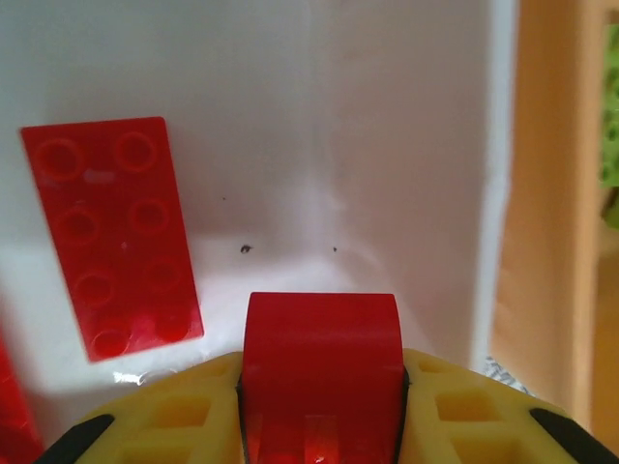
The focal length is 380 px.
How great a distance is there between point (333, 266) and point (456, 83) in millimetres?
80

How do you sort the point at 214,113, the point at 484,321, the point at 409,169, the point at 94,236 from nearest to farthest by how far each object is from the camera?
the point at 94,236, the point at 214,113, the point at 409,169, the point at 484,321

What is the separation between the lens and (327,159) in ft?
0.42

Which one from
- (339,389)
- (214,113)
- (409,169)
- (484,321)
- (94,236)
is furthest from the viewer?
(484,321)

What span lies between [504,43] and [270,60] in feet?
0.29

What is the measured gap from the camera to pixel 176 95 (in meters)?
0.11

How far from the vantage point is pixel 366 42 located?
121 mm

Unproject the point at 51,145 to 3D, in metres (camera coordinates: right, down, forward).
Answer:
(-0.059, -0.020, 0.085)

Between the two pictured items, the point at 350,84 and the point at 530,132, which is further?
the point at 530,132

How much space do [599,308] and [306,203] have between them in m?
0.17

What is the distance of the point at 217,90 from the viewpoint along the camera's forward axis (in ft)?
0.37

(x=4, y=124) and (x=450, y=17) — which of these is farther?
(x=450, y=17)

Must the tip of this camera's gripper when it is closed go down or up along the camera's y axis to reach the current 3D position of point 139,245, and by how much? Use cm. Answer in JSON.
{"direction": "up", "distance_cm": 3.1}

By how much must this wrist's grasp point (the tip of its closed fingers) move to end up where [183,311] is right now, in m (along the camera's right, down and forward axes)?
(-0.038, -0.012, 0.012)

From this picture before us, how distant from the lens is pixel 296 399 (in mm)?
69

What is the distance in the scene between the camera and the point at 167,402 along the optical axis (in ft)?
0.22

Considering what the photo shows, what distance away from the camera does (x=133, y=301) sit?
101 mm

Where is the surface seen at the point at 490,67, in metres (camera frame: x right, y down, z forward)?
(0.066, -0.061, 0.138)

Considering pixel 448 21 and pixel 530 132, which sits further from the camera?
pixel 530 132

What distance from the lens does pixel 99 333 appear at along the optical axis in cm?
10.1

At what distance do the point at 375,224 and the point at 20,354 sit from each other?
0.12 metres

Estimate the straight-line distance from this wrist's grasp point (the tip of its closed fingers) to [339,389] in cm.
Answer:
2.5

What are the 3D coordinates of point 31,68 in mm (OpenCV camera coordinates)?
(-73, -42, 96)

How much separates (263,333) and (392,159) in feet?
0.29

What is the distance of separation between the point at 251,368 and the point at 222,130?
0.07 metres

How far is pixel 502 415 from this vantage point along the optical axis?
61 mm

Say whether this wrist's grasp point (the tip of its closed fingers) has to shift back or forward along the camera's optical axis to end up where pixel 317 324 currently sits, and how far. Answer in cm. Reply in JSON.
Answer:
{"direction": "back", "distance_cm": 2.1}
